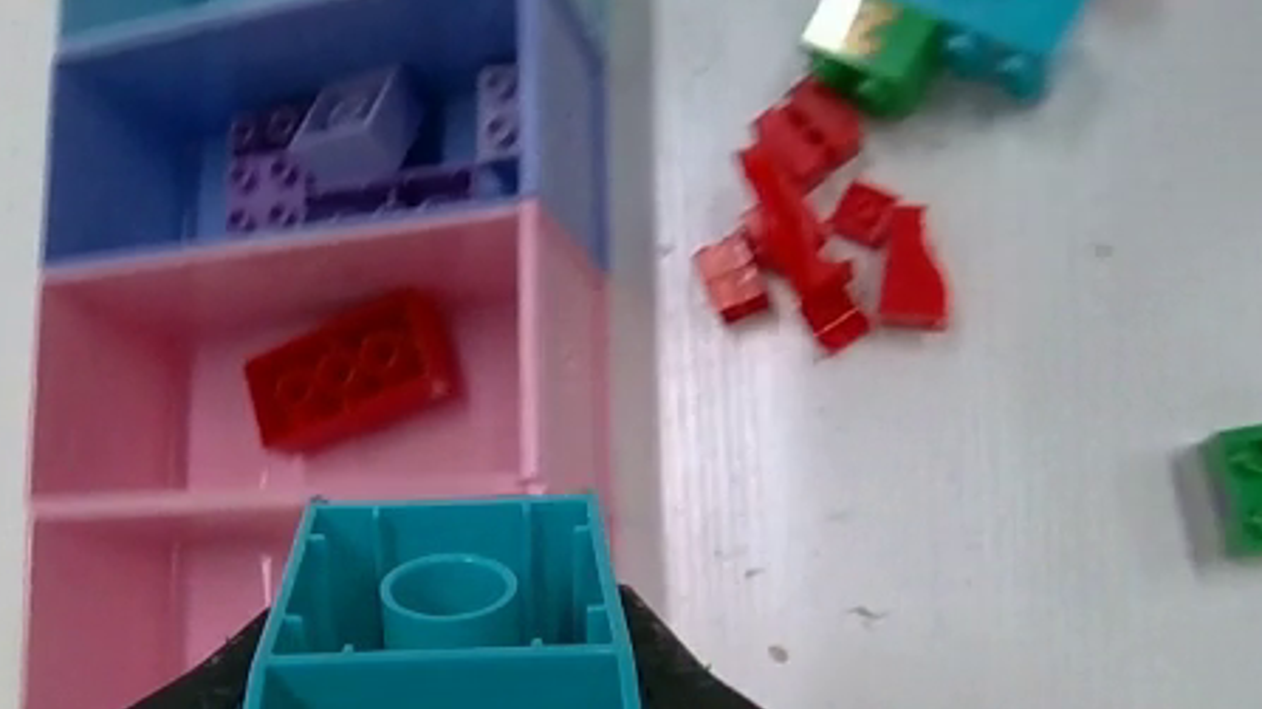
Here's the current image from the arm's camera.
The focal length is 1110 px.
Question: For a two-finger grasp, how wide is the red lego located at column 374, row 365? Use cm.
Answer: 3.7

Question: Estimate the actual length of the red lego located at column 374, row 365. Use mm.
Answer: 69

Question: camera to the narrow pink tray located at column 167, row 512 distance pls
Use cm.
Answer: 32.1

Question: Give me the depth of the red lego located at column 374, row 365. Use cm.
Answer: 35.5

